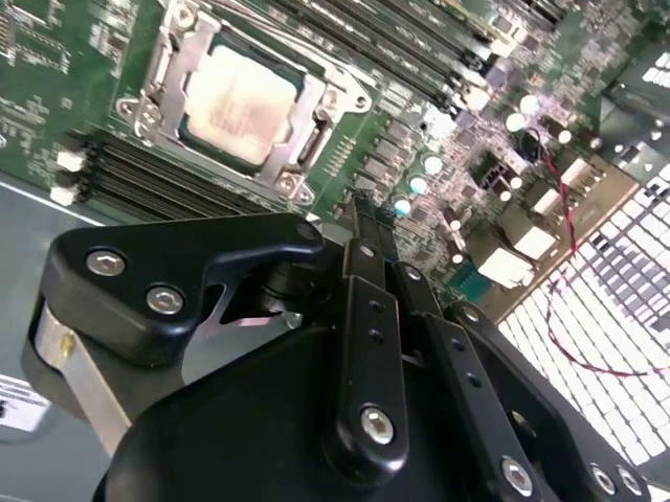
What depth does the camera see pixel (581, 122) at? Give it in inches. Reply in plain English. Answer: Looking through the camera, pixel (581, 122) is about 8 inches away.
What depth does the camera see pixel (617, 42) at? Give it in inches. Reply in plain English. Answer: Looking through the camera, pixel (617, 42) is about 7 inches away.
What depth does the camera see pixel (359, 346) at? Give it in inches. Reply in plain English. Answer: Looking through the camera, pixel (359, 346) is about 3 inches away.
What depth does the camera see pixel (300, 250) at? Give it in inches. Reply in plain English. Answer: Looking through the camera, pixel (300, 250) is about 4 inches away.
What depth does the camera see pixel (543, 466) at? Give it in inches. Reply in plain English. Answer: Looking through the camera, pixel (543, 466) is about 3 inches away.
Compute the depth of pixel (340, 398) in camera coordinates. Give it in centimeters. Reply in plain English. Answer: Relative to the camera, pixel (340, 398) sits at a depth of 6 centimeters.
